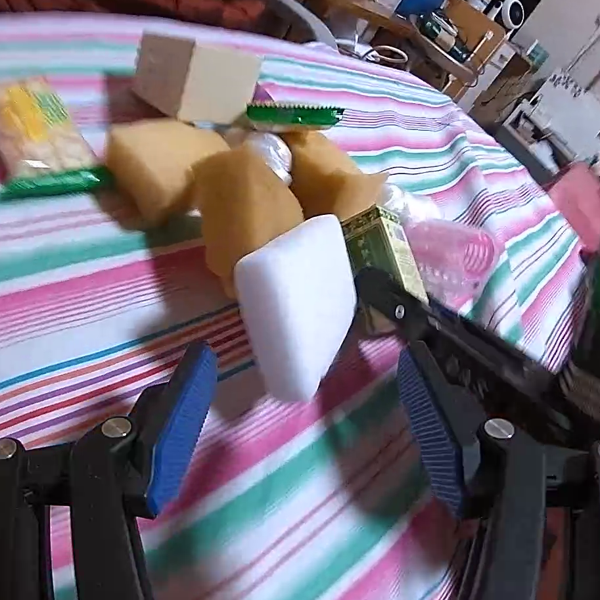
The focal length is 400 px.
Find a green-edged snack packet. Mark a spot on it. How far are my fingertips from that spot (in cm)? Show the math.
Where the fingertips would meet: pixel (304, 346), depth ≈ 13.1 cm
Green-edged snack packet: pixel (266, 115), depth ≈ 23.3 cm
Ahead = object depth - fingertip depth = 23.3 - 13.1 = 10.2 cm
Right of the fingertips ≈ -2.3 cm
Down from the fingertips ≈ -11.0 cm
Distance = √(ahead² + right² + down²) = √(10.2² + (-2.3)² + (-11.0)²) = 15.2 cm
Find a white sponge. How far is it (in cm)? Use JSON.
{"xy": [295, 287], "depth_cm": 13.5}
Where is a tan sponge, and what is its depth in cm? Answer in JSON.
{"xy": [152, 157], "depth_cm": 18.9}
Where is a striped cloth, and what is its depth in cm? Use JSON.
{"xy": [269, 518], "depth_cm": 13.1}
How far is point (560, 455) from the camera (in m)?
0.07
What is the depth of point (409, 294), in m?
0.19
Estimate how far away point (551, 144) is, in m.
2.35
